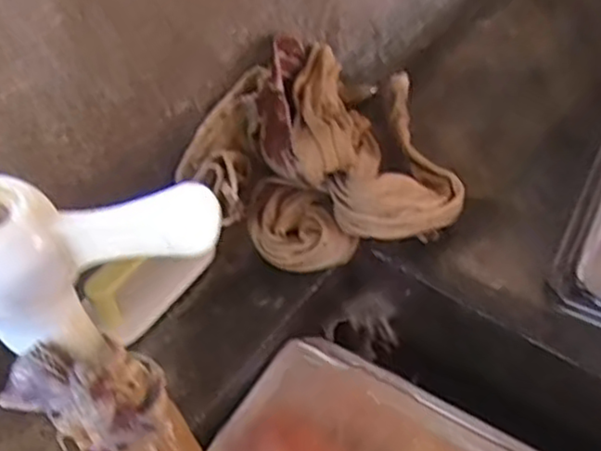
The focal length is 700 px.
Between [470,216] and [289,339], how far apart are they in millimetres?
211

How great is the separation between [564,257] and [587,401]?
12.3 cm

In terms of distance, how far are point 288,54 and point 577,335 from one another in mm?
364

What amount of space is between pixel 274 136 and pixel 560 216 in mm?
284

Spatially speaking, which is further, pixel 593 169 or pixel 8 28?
pixel 593 169

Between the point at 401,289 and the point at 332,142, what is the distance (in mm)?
162

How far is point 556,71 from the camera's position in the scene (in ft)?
2.679

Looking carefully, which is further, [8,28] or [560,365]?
[560,365]

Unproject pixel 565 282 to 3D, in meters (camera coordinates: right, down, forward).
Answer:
(0.224, 0.048, 0.583)

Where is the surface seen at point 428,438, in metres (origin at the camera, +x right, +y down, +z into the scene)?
(0.103, 0.171, 0.561)

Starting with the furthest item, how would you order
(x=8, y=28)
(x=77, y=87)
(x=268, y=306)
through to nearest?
(x=268, y=306), (x=77, y=87), (x=8, y=28)

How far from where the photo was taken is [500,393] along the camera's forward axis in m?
0.627

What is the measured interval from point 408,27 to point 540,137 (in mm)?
235

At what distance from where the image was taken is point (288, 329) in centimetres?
60.3

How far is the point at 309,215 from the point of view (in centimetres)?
61.5

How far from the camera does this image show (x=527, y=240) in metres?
0.647

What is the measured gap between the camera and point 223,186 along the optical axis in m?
0.595

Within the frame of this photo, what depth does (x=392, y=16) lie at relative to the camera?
2.672ft

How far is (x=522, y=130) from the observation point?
728mm

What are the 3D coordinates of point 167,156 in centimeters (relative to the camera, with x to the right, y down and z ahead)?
(-11.1, -5.8, 59.1)

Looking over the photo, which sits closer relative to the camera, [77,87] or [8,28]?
[8,28]

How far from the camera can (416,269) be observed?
628 millimetres

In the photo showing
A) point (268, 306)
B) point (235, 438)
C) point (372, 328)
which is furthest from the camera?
point (372, 328)
